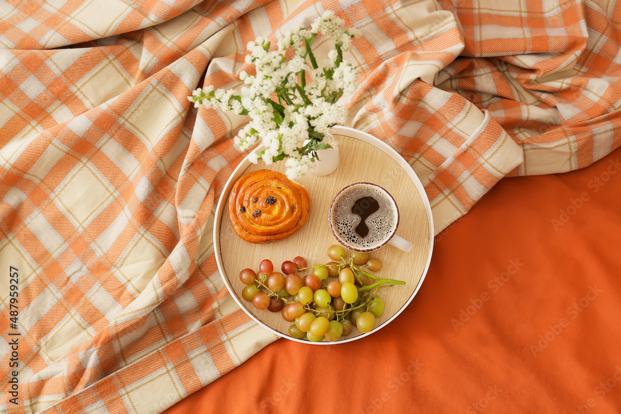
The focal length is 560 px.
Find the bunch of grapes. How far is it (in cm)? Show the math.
Pixel: (321, 293)
Opposite edges: (241, 292), (403, 284)
Span in pixels = √((403 - 241)² + (292 - 284)²) = 162 px
Actual span ≈ 21.3 cm
Distance = focal length × actual span / span in pixels = 560 × 21.3 / 162 = 73.6 cm
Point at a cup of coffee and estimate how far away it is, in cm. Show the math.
Pixel: (365, 218)
Opposite edges: (333, 198), (411, 247)
Span in pixels = √((411 - 333)² + (247 - 198)²) = 92 px
Actual span ≈ 11.9 cm
Distance = focal length × actual span / span in pixels = 560 × 11.9 / 92 = 72.4 cm
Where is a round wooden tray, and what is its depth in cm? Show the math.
Pixel: (320, 234)
Opposite edges: (219, 264), (426, 199)
Span in pixels = √((426 - 219)² + (264 - 199)²) = 217 px
Actual span ≈ 29.8 cm
Distance = focal length × actual span / span in pixels = 560 × 29.8 / 217 = 76.9 cm
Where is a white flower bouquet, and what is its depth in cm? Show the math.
Pixel: (291, 94)
Opposite edges: (244, 150), (343, 21)
Span in pixels = √((343 - 244)² + (150 - 21)²) = 163 px
Actual span ≈ 16.9 cm
Distance = focal length × actual span / span in pixels = 560 × 16.9 / 163 = 58.1 cm
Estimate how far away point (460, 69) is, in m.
0.854
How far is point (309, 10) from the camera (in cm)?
79.3
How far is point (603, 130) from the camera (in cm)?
79.8
